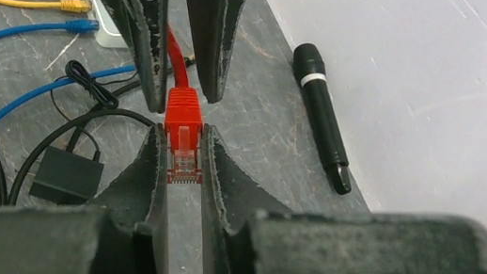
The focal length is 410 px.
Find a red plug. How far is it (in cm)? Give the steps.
Position in the image: (183, 109)
Edge pixels: (168, 135), (199, 135)
Size in pixels = 199 - 168 = 31 px
Real size ≈ 1.0 cm
Distance from the camera = focal length * real size / size in pixels = 410 * 1.0 / 31 = 13.2 cm
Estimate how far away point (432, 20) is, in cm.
51.7
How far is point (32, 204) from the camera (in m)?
0.322
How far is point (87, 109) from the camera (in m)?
0.400
